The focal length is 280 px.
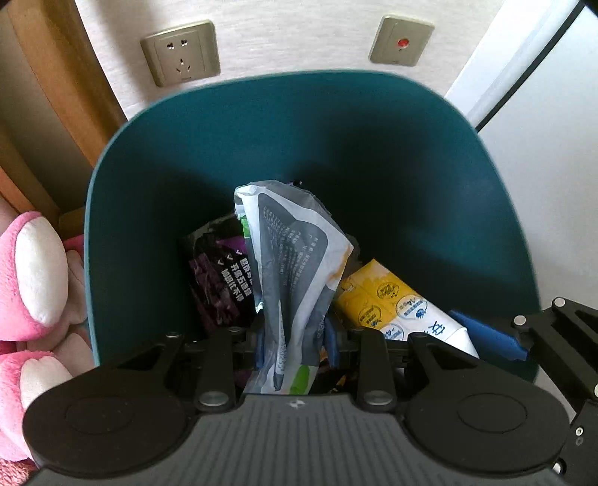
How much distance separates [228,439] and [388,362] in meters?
0.050

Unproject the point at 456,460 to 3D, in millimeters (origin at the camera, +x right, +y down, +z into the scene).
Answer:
(32, 40, 35)

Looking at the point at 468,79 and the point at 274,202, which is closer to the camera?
the point at 274,202

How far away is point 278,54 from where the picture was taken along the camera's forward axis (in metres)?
0.293

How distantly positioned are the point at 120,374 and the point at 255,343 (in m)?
0.050

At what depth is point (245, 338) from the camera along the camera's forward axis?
98 mm

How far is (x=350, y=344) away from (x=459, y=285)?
115mm

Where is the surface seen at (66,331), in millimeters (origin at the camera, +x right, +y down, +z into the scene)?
(-322, 113, 292)

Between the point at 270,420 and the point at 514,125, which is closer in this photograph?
the point at 270,420

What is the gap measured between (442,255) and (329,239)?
4.08 inches

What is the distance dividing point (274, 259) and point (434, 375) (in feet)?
0.266

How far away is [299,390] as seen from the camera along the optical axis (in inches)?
5.01

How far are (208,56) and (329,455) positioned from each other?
375 millimetres

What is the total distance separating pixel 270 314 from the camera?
0.390 ft

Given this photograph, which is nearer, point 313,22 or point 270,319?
point 270,319

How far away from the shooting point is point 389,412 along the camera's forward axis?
54 mm

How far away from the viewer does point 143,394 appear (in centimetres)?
5.5

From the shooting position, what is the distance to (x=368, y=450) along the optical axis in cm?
4.3

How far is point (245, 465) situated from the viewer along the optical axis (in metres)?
0.040

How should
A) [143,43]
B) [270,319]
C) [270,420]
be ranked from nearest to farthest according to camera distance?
1. [270,420]
2. [270,319]
3. [143,43]

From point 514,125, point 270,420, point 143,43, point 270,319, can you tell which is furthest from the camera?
point 514,125

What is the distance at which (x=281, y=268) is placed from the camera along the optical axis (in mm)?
126

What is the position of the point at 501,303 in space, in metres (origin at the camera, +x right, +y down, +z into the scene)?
(0.122, 0.029, 0.126)
